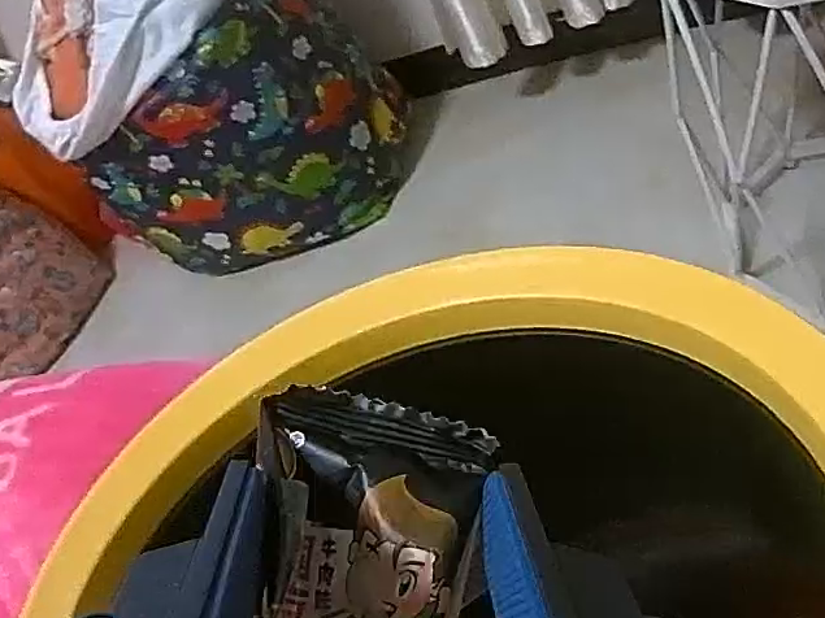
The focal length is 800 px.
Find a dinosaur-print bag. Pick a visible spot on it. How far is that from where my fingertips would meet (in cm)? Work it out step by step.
Where the fingertips would meet: at (380, 510), depth ≈ 12.9 cm
Dinosaur-print bag: at (265, 144), depth ≈ 116.5 cm
Ahead = object depth - fingertip depth = 116.5 - 12.9 = 103.6 cm
Right of the fingertips ≈ -16.2 cm
Down from the fingertips ≈ -25.3 cm
Straight-line distance = sqrt(ahead^2 + right^2 + down^2) = sqrt(103.6^2 + (-16.2)^2 + (-25.3)^2) = 107.9 cm
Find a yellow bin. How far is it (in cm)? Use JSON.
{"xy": [685, 432], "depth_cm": 23.6}
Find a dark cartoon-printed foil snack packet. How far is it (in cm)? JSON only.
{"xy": [381, 484], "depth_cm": 12.0}
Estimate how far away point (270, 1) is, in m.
1.117
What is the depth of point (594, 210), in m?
1.091
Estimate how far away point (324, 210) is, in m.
1.261
